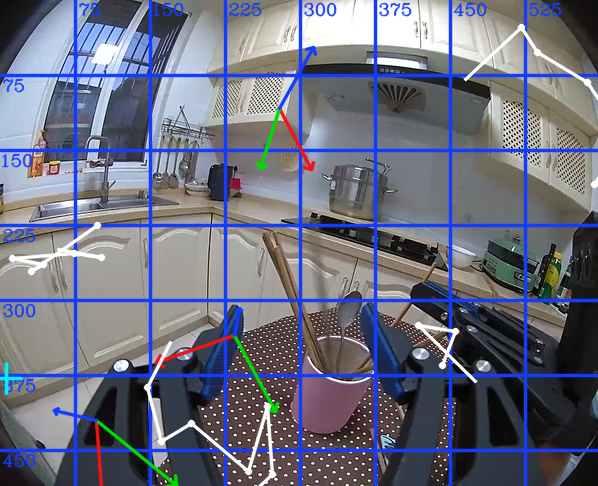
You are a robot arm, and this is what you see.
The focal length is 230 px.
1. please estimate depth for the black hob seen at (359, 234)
0.968 m
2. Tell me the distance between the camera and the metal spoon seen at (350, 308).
0.262 m
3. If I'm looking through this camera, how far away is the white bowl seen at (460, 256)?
0.806 m
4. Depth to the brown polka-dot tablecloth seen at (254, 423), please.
0.222 m
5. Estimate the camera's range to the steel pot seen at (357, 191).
1.020 m
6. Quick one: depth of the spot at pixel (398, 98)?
0.912 m
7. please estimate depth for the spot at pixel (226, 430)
0.200 m
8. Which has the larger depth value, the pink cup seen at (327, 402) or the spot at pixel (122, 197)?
The spot at pixel (122, 197)
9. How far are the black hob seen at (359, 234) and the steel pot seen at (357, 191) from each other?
0.211 m
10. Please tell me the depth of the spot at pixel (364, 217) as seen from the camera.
1.058 m
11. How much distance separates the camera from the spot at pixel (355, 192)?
1.023 m
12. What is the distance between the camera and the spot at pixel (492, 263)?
0.789 m
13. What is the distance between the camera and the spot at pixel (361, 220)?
1.034 m
